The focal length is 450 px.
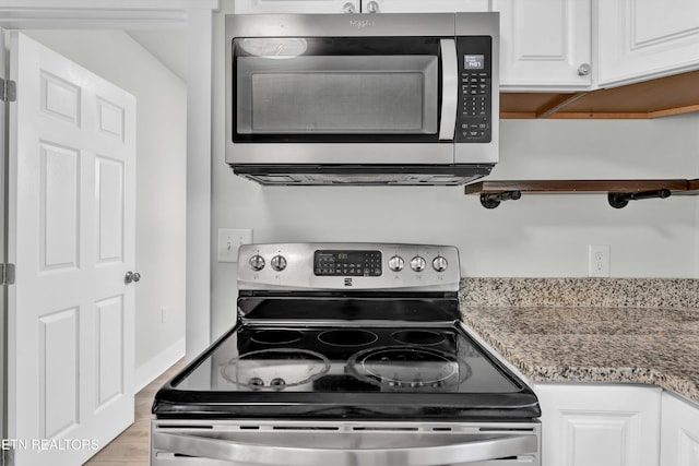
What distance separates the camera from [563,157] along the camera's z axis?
166cm

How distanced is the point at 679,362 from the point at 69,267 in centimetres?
220

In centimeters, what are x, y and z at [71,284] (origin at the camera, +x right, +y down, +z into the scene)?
(-122, 23, 200)

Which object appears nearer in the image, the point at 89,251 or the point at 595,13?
the point at 595,13

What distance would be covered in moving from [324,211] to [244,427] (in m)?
0.90

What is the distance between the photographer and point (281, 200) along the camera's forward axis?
5.43ft

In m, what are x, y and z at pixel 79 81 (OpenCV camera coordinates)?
(-1.22, -0.68, 2.05)

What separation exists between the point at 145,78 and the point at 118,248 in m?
1.58

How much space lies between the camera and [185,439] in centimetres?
87

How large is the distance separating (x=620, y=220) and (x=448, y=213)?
0.62 meters

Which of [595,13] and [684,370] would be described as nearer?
[684,370]

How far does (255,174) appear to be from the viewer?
134 centimetres

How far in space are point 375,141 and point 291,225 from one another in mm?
534

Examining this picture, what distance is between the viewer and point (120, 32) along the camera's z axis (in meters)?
2.96

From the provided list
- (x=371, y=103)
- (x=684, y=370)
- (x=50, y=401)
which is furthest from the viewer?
(x=50, y=401)

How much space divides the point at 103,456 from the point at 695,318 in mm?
2582

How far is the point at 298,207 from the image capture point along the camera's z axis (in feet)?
5.43

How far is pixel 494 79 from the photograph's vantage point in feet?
4.14

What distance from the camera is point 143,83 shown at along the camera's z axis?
332 cm

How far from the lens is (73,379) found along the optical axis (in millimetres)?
2033

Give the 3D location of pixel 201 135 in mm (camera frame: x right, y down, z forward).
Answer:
(-524, -344, 1610)

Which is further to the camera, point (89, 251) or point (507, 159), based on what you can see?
point (89, 251)

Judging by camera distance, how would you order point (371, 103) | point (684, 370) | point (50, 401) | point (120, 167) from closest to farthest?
point (684, 370) → point (371, 103) → point (50, 401) → point (120, 167)
